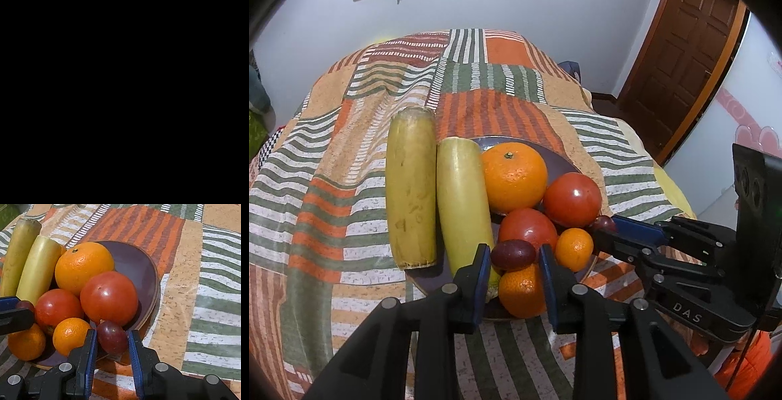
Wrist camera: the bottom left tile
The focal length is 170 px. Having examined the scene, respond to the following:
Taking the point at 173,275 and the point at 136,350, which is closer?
the point at 136,350

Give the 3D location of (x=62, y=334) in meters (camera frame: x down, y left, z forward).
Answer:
(0.025, 0.044, 0.122)

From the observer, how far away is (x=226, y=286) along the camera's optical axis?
159 millimetres

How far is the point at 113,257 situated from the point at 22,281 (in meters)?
0.118

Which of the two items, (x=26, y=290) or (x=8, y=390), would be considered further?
(x=26, y=290)

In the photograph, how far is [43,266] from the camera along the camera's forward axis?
163mm

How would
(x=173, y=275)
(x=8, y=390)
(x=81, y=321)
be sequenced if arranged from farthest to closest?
(x=173, y=275) → (x=81, y=321) → (x=8, y=390)

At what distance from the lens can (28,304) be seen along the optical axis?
0.137 metres

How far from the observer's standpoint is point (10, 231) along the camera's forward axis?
361mm

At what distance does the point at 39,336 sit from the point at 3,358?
74mm

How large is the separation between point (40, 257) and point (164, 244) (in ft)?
0.542

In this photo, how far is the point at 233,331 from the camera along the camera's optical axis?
0.448 feet

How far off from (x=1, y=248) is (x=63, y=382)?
41.6 cm

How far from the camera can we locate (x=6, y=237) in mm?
352

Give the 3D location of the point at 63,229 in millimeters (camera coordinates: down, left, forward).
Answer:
(-138, 110, 290)

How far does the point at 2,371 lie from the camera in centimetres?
14.1

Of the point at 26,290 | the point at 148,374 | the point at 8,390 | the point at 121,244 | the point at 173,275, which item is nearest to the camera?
the point at 8,390

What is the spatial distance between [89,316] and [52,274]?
7.8cm

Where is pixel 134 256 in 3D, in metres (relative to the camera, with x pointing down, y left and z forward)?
(-0.056, -0.017, 0.203)

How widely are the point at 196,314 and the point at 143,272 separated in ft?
0.234

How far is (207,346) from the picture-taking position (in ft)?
0.448

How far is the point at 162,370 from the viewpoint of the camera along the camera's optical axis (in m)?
0.078

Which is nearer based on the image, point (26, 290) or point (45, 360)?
point (45, 360)
